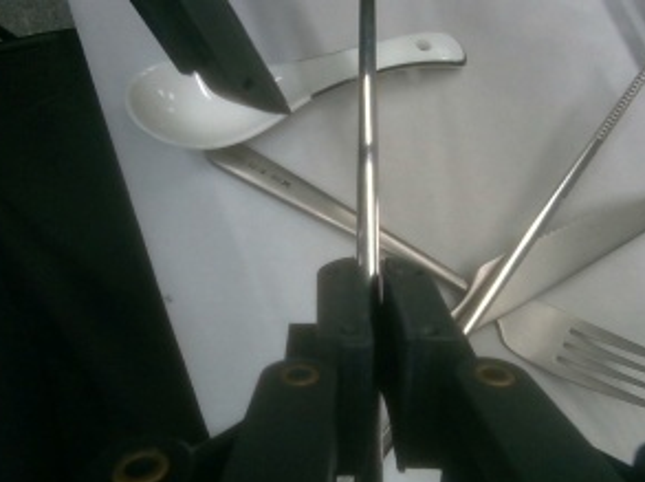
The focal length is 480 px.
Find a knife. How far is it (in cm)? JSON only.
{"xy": [569, 247], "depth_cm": 18.6}
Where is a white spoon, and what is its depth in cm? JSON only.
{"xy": [190, 117], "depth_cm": 17.5}
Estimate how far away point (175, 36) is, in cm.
9.7
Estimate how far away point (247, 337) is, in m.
0.179
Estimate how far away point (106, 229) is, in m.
0.254
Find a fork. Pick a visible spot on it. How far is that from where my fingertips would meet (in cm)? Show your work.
Where the fingertips would meet: pixel (365, 292), depth ≈ 11.2 cm
Fork: pixel (566, 346), depth ≈ 17.9 cm
Ahead = object depth - fingertip depth = 17.9 - 11.2 = 6.7 cm
Right of the fingertips ≈ 8.1 cm
Down from the fingertips ≈ 2.5 cm
Distance = √(ahead² + right² + down²) = √(6.7² + 8.1² + 2.5²) = 10.8 cm
